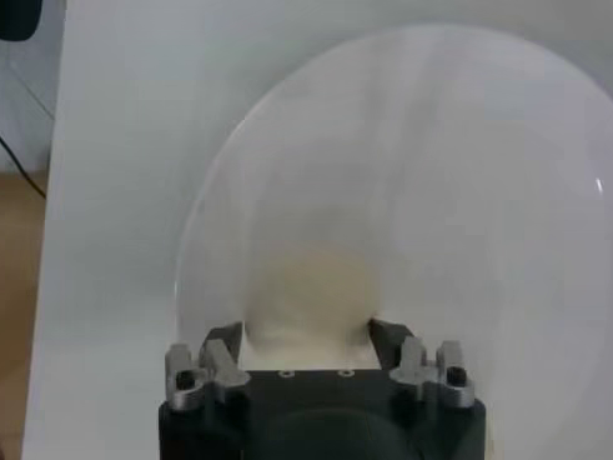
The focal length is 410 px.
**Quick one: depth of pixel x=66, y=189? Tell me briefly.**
Looks like 22.4 centimeters.

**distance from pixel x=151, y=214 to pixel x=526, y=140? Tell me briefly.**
About 23.0 centimeters.

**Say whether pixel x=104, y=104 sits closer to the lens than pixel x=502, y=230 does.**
Yes.

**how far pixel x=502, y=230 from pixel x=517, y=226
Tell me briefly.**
1.0 centimeters

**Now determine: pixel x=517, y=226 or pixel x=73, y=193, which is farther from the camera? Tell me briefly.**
Farther: pixel x=517, y=226

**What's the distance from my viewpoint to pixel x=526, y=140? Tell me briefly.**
Maybe 25.8 centimeters.

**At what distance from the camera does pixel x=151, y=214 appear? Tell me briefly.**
Roughly 23.2 centimeters from the viewpoint.

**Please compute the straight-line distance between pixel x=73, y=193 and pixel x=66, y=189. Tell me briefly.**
Just about 0.4 centimeters.

